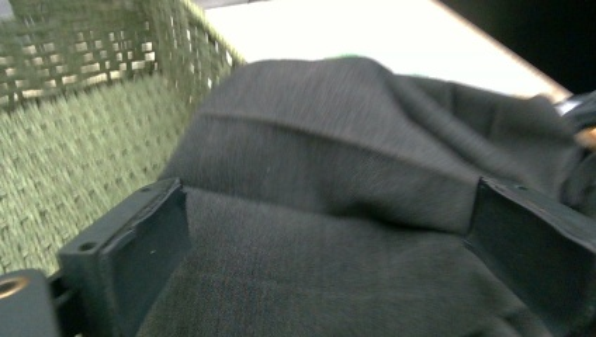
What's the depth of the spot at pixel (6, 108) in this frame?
Its depth is about 10.3 inches.

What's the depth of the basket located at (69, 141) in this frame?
Its depth is about 10.3 inches.

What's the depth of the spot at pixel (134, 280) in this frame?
Its depth is about 2.6 inches.

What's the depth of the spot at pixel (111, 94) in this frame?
Its depth is about 11.7 inches.

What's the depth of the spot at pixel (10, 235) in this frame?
Its depth is about 8.3 inches.

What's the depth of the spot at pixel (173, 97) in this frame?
Its depth is about 12.3 inches.

